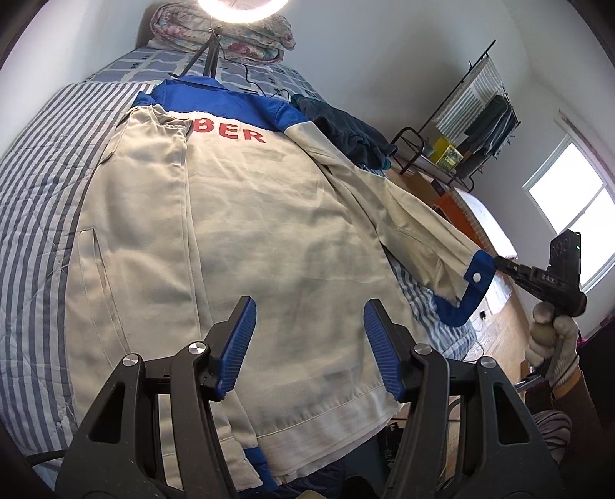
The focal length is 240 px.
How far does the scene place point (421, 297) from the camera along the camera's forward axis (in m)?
0.35

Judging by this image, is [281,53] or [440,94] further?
[440,94]

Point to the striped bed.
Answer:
(35, 200)

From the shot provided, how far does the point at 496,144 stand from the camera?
1.67m

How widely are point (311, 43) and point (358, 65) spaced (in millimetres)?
407

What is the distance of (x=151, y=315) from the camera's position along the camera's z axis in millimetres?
145

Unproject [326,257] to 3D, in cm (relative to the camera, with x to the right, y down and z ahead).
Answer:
(2.4, 1.5, 29.1)

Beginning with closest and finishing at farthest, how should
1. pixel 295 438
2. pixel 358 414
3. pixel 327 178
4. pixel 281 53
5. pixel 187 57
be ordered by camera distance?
pixel 295 438
pixel 358 414
pixel 327 178
pixel 187 57
pixel 281 53

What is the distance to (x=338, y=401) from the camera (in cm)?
18.2

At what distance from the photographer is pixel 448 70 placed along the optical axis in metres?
1.45

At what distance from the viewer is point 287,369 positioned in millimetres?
181

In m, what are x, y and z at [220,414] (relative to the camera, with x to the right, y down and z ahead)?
(-0.056, 0.111, 0.120)

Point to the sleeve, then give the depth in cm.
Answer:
[408,223], 34.2 cm

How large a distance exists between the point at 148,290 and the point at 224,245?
3.52 inches

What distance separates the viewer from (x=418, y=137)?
1.65 meters

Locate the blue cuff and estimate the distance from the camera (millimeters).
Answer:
[475,282], 268 millimeters

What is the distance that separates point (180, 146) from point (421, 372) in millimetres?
314

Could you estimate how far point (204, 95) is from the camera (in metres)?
0.40

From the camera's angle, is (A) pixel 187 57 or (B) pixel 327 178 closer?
(B) pixel 327 178

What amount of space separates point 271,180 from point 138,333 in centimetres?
26.2
